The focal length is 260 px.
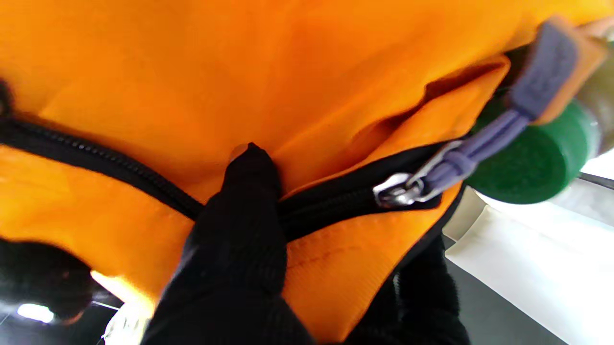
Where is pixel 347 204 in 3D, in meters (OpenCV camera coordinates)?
(0.016, 0.007, 0.090)

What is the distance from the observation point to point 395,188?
85 mm

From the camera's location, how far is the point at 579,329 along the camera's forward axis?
1.262ft

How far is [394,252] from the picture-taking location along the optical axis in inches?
3.33

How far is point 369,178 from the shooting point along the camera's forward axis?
0.287ft

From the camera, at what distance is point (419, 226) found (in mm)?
86

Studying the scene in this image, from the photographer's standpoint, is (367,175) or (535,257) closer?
(367,175)

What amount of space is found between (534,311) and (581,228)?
162mm

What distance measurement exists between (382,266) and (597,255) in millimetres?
564

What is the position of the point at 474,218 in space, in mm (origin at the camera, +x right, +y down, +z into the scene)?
(369, 74, 556)

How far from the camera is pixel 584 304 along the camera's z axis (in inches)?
15.55

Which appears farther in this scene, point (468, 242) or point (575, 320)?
point (468, 242)

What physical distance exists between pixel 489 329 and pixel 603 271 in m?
0.20

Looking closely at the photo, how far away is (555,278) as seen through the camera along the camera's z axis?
0.43 meters

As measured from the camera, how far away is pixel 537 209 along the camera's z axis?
0.48 meters

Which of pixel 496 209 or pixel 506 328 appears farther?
pixel 496 209

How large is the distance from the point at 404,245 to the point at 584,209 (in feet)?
1.90

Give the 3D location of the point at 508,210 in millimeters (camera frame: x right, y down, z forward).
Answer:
(414, 54, 521)

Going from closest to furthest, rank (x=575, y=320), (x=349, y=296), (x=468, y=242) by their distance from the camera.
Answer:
(x=349, y=296), (x=575, y=320), (x=468, y=242)

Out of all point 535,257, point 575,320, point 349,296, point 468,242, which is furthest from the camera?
point 468,242

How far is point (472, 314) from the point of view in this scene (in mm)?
461

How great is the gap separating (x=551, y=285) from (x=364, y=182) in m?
0.55
